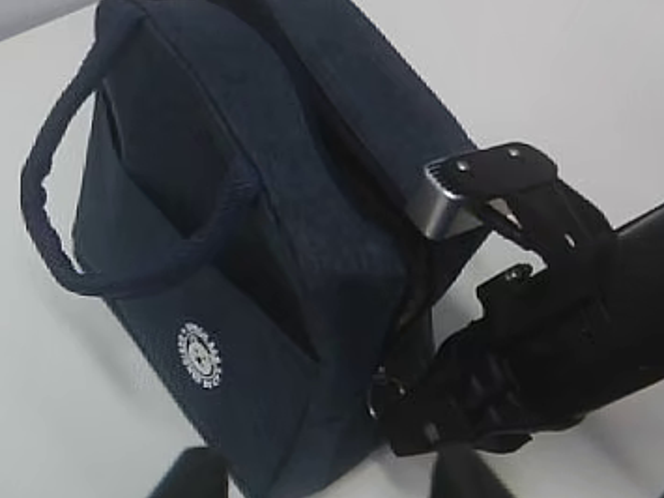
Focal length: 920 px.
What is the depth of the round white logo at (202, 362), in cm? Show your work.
Real size: about 3.5 cm
Edge pixels: (189, 323), (211, 389)
Size in pixels = sqrt((211 - 189)^2 + (389 - 323)^2) = 70 px
Depth = focal length * real size / size in pixels = 920 * 3.5 / 70 = 46.0 cm
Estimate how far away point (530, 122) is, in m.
0.680
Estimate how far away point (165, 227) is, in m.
0.426
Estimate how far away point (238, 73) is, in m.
0.376
